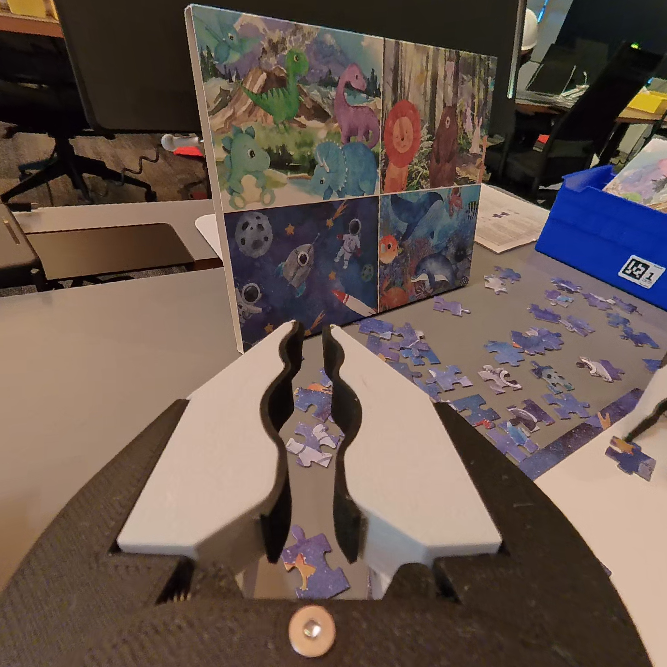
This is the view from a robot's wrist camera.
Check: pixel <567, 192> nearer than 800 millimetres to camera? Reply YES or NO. YES
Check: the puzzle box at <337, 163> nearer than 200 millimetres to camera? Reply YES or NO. NO
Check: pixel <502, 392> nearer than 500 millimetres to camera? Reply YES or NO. YES
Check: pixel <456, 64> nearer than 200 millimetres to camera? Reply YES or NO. NO
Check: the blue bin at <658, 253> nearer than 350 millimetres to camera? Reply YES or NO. NO
